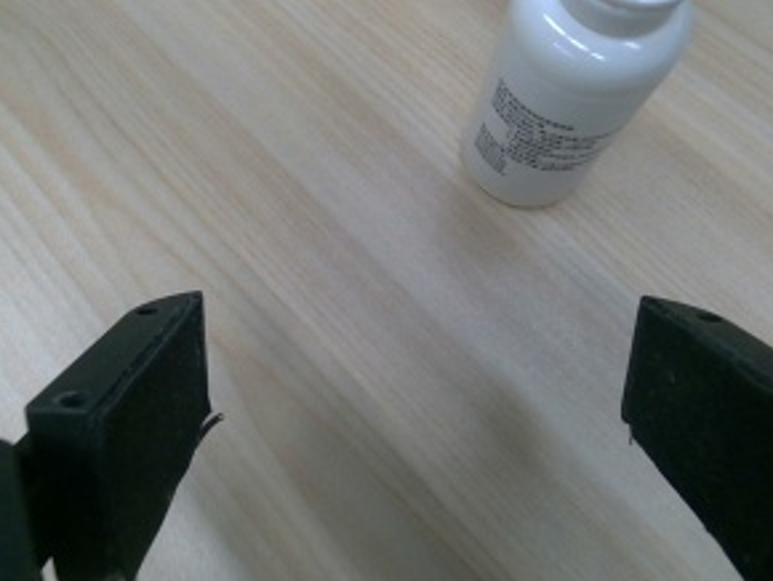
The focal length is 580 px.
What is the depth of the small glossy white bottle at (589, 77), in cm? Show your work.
Real size ~ 2.8 cm
Opposite edges: (498, 46), (649, 98)
Size in pixels = sqrt((649 - 498)**2 + (98 - 46)**2) = 160 px
Depth = focal length * real size / size in pixels = 580 * 2.8 / 160 = 10.2 cm
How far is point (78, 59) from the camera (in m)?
0.15
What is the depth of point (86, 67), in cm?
14.9
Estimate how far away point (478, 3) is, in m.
0.16
